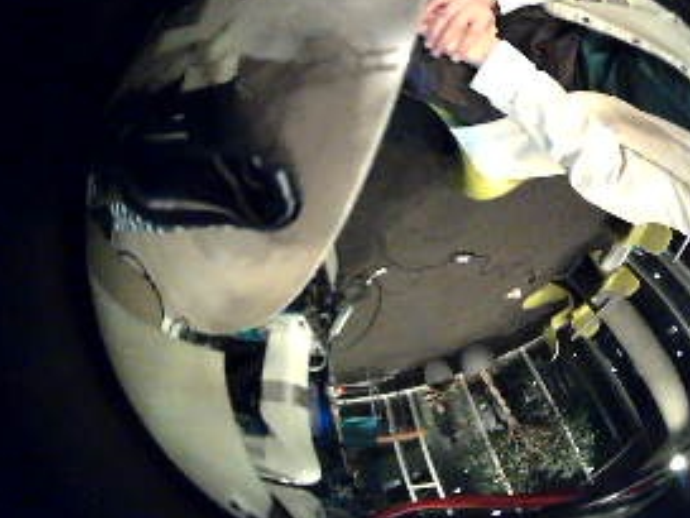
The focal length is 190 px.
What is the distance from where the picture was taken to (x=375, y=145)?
134 mm

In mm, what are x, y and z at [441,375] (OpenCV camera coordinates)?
(1141, 1660, 2201)

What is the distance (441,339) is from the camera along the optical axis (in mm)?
2038

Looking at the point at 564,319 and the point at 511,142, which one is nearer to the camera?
the point at 511,142

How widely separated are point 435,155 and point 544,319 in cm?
357.2

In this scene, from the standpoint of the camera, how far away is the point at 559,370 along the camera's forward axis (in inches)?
80.49

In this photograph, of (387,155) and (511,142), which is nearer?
(511,142)

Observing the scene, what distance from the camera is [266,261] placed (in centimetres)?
22.6

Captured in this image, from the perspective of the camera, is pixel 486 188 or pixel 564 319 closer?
pixel 486 188

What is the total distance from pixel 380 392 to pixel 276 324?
3729 millimetres

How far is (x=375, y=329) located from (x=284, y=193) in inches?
72.25

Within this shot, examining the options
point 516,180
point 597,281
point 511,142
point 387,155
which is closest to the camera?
point 511,142

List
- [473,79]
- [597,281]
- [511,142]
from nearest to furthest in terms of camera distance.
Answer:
[473,79]
[511,142]
[597,281]

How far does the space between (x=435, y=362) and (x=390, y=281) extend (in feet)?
6.489

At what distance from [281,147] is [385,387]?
4.087 metres

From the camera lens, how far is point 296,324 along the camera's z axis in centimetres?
41.0

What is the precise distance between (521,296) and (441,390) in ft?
5.665

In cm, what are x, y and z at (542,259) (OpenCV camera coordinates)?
(177.3, 7.8, 112.1)

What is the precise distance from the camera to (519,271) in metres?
1.242

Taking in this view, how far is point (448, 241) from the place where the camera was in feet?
3.552

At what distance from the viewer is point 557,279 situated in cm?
131.5

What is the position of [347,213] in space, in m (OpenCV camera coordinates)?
(0.001, -0.041, 0.177)

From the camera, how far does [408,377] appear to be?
309.6 cm
